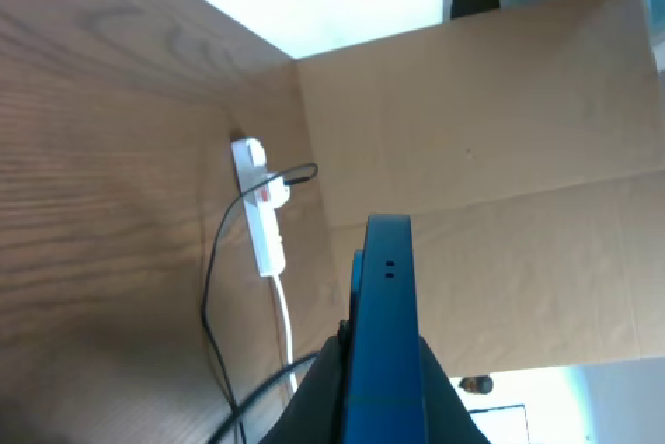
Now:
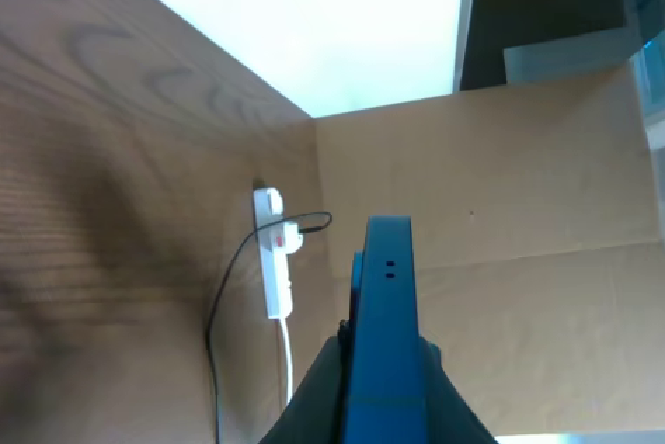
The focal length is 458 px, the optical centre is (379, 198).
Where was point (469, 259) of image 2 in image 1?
[468, 199]
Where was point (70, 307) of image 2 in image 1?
[19, 291]
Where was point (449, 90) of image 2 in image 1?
[440, 19]
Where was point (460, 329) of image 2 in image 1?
[462, 271]
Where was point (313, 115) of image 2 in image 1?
[295, 56]
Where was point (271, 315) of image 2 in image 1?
[263, 272]
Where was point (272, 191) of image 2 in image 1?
[253, 142]
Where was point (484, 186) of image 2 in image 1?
[481, 121]
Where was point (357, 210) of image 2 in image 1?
[348, 155]
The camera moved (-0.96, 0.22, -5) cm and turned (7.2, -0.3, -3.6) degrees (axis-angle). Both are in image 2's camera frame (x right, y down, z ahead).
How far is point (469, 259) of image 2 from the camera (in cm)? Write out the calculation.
Same point in image 1: (468, 199)
Lens distortion: small
Without the rotation = (468, 199) rotated by (-7.2, 0.3, 3.6) degrees = (469, 263)
Shift in y = 263 − 259 = 4 px, too small to triangulate
Estimated depth ≈ 107.5 cm
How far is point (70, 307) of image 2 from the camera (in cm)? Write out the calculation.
Same point in image 1: (19, 291)
Lens distortion: small
Without the rotation = (19, 291) rotated by (-7.2, 0.3, 3.6) degrees = (5, 329)
Shift in x = 5 − 70 = -65 px
Pixels from centre = 5 − 379 = -374 px
Depth = (focal length × move right − pixels from centre × move ahead) ÷ shift = (458 × (-0.96) − (-374) × (-5)) ÷ (-65) = (-439.68 − 1870) ÷ (-65) = -2309.68 ÷ (-65) = 35.5 cm
